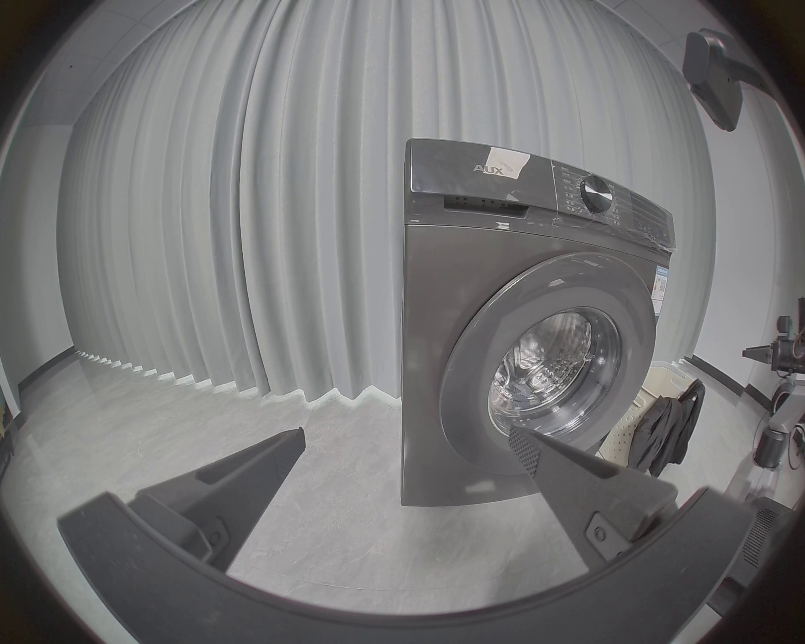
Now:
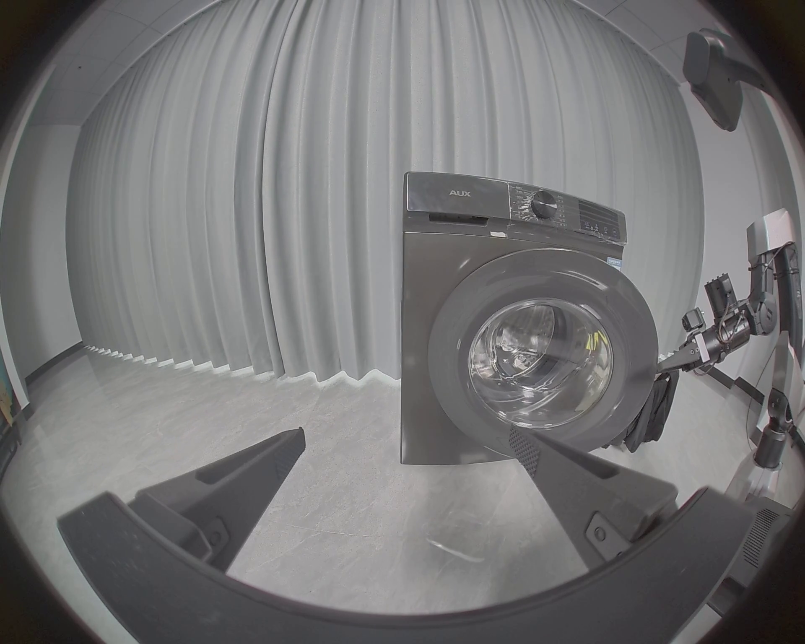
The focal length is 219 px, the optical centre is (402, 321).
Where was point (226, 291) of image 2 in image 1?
[205, 298]
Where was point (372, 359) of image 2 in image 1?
[368, 375]
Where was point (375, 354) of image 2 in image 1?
[371, 370]
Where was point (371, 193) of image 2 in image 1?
[365, 183]
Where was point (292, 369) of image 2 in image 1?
[277, 387]
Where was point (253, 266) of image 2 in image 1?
[232, 271]
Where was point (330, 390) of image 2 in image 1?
[321, 409]
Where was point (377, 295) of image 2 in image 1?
[373, 303]
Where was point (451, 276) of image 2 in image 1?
[474, 289]
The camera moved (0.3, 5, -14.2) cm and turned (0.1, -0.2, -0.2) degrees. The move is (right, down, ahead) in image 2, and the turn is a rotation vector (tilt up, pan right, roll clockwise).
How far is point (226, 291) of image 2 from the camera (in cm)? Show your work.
Same point in image 1: (205, 298)
Lens distortion: too large to triangulate
Estimated depth ≈ 96.2 cm
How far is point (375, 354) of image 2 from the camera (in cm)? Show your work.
Same point in image 1: (371, 370)
Lens distortion: small
Without the rotation = (371, 370) rotated by (-0.1, 0.2, 0.2) degrees = (372, 370)
Shift in y = 370 - 354 = 16 px
Pixels from centre = 370 - 321 = 49 px
Depth = (focal length · move down - pixels from centre · move ahead) / shift = (219 · 5 - 49 · (-14.2)) / 16 = (1095 - (-695.8)) / 16 = 1790.8 / 16 = 111.9 cm
